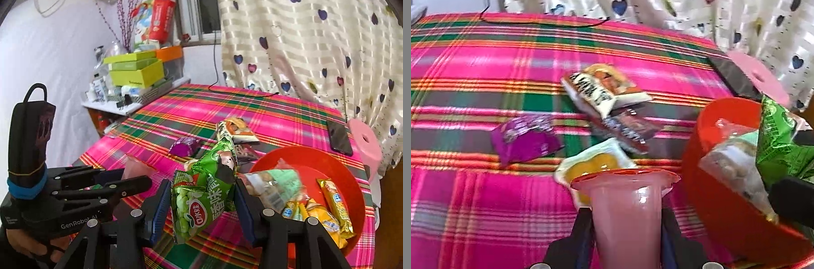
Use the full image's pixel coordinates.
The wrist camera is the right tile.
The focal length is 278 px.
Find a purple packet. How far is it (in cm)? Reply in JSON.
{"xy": [525, 141], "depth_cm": 24.4}
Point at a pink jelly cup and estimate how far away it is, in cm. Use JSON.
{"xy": [627, 221], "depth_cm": 10.2}
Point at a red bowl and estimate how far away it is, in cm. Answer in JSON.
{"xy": [719, 205], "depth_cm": 22.7}
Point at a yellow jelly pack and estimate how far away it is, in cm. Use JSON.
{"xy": [598, 162], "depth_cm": 25.3}
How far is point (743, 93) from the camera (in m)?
0.479
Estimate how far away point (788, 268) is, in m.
0.227
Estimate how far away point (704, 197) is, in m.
0.244
